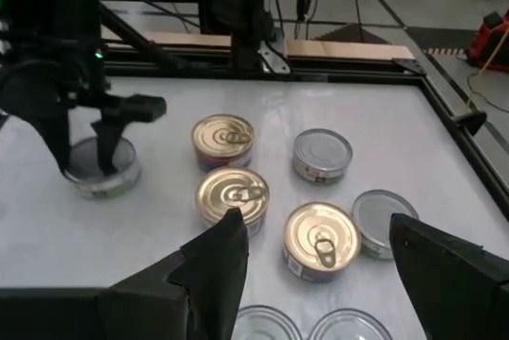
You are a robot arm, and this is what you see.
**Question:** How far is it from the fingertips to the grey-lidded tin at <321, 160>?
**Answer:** 12.6 in

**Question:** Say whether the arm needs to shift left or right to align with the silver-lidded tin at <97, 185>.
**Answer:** Left

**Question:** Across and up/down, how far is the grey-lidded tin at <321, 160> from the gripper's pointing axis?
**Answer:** Right by 1.1 in, then down by 3.1 in

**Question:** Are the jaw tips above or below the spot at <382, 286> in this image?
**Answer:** Above

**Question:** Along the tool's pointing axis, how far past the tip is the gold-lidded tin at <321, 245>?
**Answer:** 7.3 in

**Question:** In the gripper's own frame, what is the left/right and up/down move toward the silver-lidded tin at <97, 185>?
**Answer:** Left by 9.6 in, then down by 3.4 in

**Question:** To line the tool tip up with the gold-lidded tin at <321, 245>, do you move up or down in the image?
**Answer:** Down

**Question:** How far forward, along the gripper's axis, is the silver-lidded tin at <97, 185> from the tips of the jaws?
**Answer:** 9.3 in

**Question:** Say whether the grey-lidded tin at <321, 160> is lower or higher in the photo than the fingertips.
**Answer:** Higher

